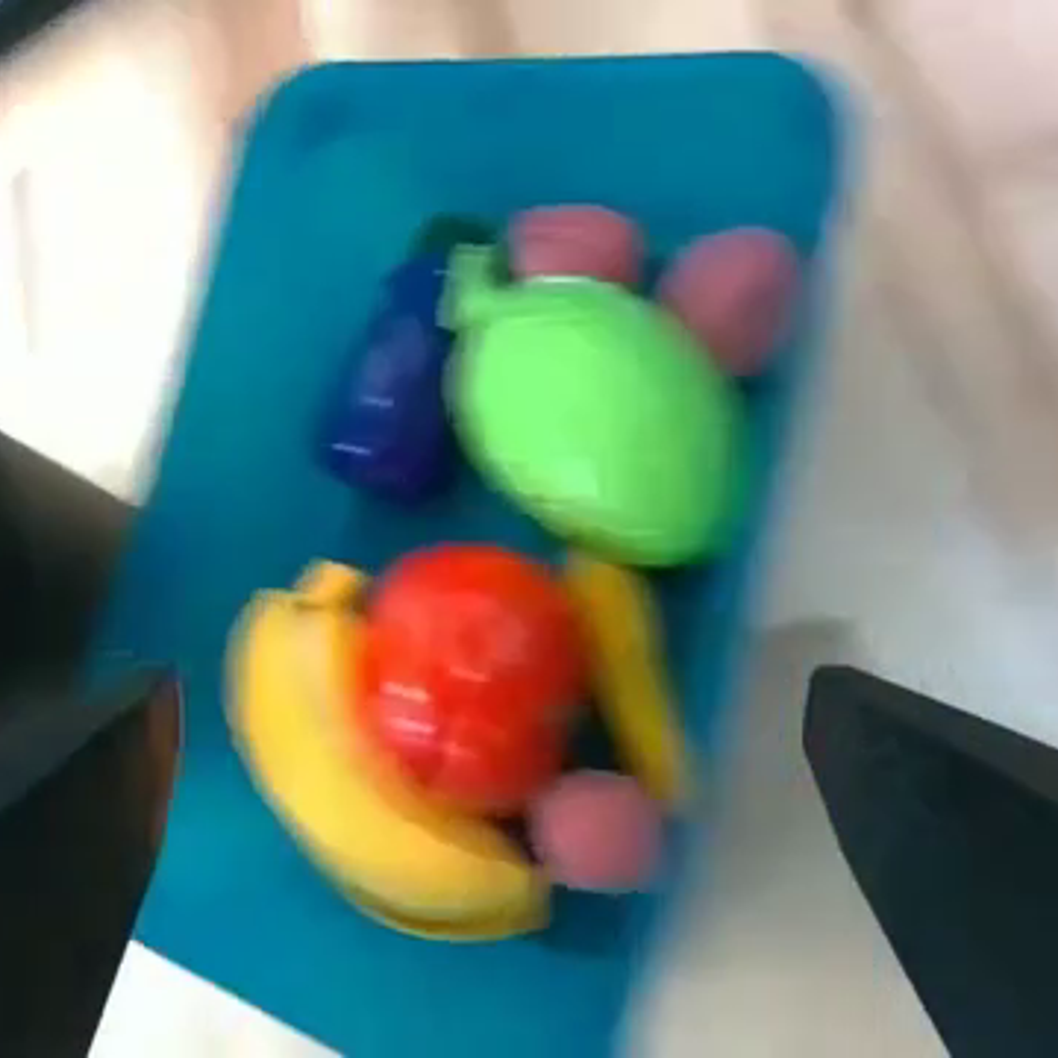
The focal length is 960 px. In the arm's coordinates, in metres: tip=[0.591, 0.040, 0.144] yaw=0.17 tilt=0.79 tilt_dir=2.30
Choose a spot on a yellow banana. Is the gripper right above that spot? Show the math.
Yellow banana: pixel (609, 589)
Going straight down, the gripper lands at: (722, 764)
Offset right in the picture ≈ -0.013 m
Offset up in the picture ≈ 0.035 m
Picture right, in the arm's axes = (cos(yaw), sin(yaw)) = (cos(0.17), sin(0.17)) = (0.986, 0.169)
Picture up, in the arm's axes = (-sin(yaw), cos(yaw)) = (-0.169, 0.986)
Move = offset right × picture right + offset up × picture up = -0.013 × (0.986, 0.169) + 0.035 × (-0.169, 0.986) = (-0.019, 0.032) m
Target = tip + move = (0.591, 0.040) + (-0.019, 0.032) = (0.572, 0.072) m
Distance to move = √((-0.019)² + 0.032²) = 0.037 m
Lined up (within 0.02 m)? 0.037 ≥ 0.02, so no
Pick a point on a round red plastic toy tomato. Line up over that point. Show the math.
Round red plastic toy tomato: pixel (471, 633)
Going straight down, the gripper lands at: (722, 764)
Offset right in the picture ≈ -0.037 m
Offset up in the picture ≈ 0.025 m
Picture right, in the arm's axes = (cos(yaw), sin(yaw)) = (cos(0.17), sin(0.17)) = (0.986, 0.169)
Picture up, in the arm's axes = (-sin(yaw), cos(yaw)) = (-0.169, 0.986)
Move = offset right × picture right + offset up × picture up = -0.037 × (0.986, 0.169) + 0.025 × (-0.169, 0.986) = (-0.041, 0.018) m
Target = tip + move = (0.591, 0.040) + (-0.041, 0.018) = (0.550, 0.058) m
Distance to move = √((-0.041)² + 0.018²) = 0.045 m
Lined up to begin with (within 0.02 m)? 0.045 ≥ 0.02, so no
